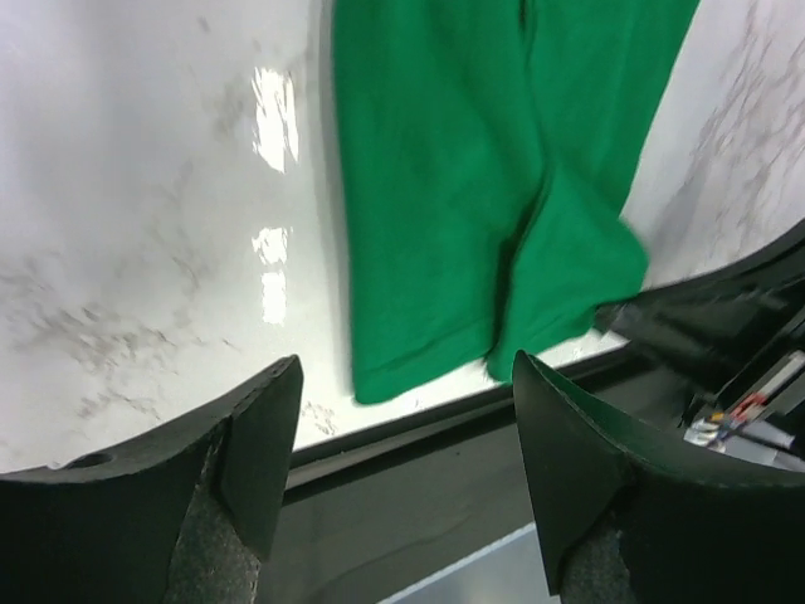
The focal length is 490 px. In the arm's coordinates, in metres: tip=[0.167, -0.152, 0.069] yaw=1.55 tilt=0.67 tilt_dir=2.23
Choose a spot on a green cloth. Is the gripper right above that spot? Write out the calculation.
Green cloth: at (496, 116)
Going straight down, the gripper lands at: (324, 290)
Error right in the picture ≈ 0.071 m
Error up in the picture ≈ 0.061 m
Picture right, in the arm's axes = (cos(yaw), sin(yaw)) = (cos(1.55), sin(1.55)) = (0.021, 1.000)
Picture up, in the arm's axes = (-sin(yaw), cos(yaw)) = (-1.000, 0.021)
Move = error right × picture right + error up × picture up = 0.071 × (0.021, 1.000) + 0.061 × (-1.000, 0.021) = (-0.060, 0.072) m
Goal = tip + move = (0.167, -0.152) + (-0.060, 0.072) = (0.107, -0.080) m
Distance to move = √((-0.060)² + 0.072²) = 0.094 m
Lined up (within 0.02 m)? 0.094 ≥ 0.02, so no
